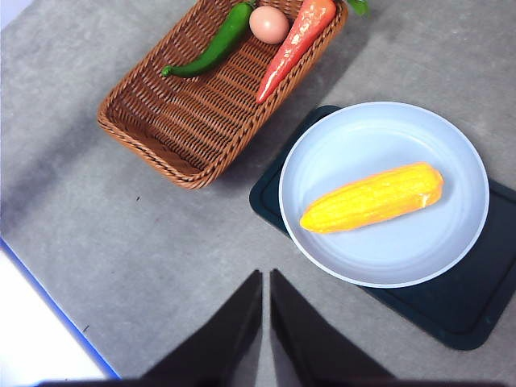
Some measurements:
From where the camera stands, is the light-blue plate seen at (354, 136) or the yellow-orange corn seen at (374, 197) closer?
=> The yellow-orange corn is the nearer one.
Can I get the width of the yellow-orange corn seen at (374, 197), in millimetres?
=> Just about 44 millimetres.
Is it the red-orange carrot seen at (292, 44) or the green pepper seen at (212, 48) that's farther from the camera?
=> The green pepper sits farther back.
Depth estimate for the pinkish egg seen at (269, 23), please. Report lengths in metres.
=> About 0.458 metres.
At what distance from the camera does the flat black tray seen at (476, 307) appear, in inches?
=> Maybe 12.9 inches.
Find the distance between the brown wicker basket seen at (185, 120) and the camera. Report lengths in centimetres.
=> Close to 47.4 centimetres.
